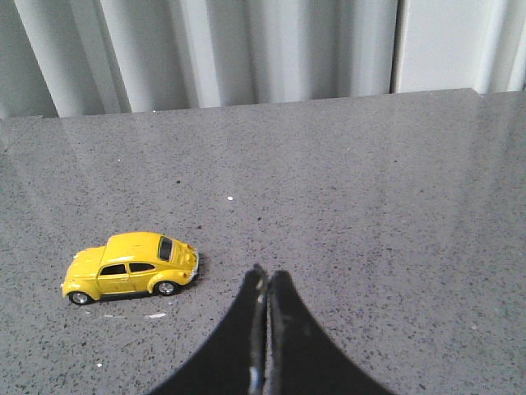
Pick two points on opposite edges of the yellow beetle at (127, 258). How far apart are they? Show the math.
Actual size ≈ 4.8 cm
Edges: (125, 234), (132, 292)
Size in the image = √((132 − 125)² + (292 − 234)²) = 58 px
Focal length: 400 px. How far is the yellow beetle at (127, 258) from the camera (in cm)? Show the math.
Distance = focal length × actual size ÷ size in the image = 400 × 4.8 ÷ 58 = 33.1 cm
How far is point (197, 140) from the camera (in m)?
0.56
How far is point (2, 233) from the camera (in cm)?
41.8
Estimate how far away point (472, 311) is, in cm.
29.4
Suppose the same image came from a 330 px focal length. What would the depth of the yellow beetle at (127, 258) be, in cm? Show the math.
Distance = focal length × actual size ÷ size in the image = 330 × 4.8 ÷ 58 = 27.3 cm
